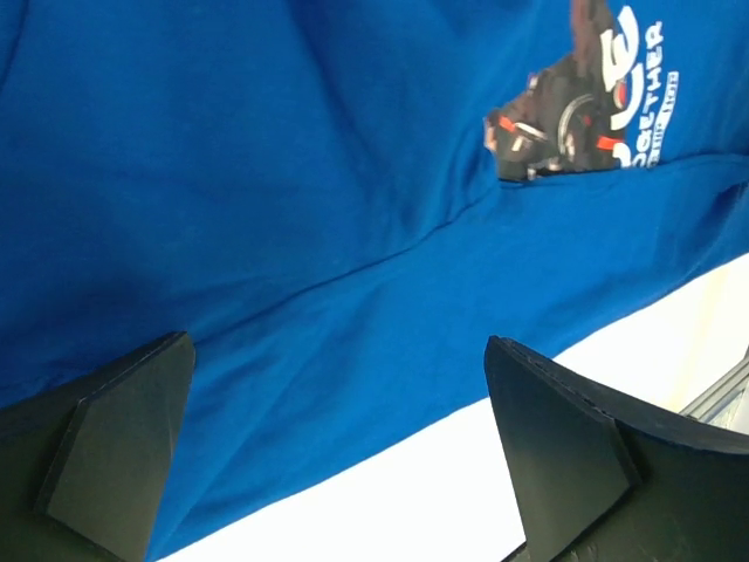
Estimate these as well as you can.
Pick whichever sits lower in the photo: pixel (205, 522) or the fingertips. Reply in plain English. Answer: Pixel (205, 522) is lower in the photo.
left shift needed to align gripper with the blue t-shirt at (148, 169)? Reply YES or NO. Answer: YES
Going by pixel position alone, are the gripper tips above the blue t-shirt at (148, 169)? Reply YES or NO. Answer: NO.
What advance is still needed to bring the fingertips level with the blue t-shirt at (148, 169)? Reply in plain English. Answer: Counting only the direction the gripper points, the blue t-shirt at (148, 169) is ahead of the jaw tips by 30 millimetres.
